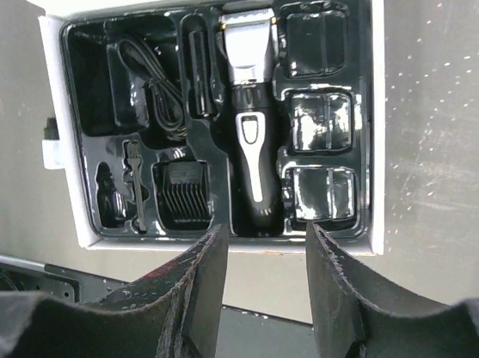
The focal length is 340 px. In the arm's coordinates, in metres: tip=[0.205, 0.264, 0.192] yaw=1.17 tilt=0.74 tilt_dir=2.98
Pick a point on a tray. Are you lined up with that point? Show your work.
Tray: at (322, 122)
Spot straight below the gripper: (302, 185)
Offset right in the picture ≈ 0.014 m
Offset up in the picture ≈ 0.051 m
Picture right, in the arm's axes = (cos(yaw), sin(yaw)) = (cos(1.17), sin(1.17)) = (0.390, 0.921)
Picture up, in the arm's axes = (-sin(yaw), cos(yaw)) = (-0.921, 0.390)
Move = offset right × picture right + offset up × picture up = 0.014 × (0.390, 0.921) + 0.051 × (-0.921, 0.390) = (-0.042, 0.033) m
New position = tip + move = (0.205, 0.264) + (-0.042, 0.033) = (0.163, 0.297) m
Length of the move = √((-0.042)² + 0.033²) = 0.053 m
Lined up (within 0.02 m)? 0.053 ≥ 0.02, so no
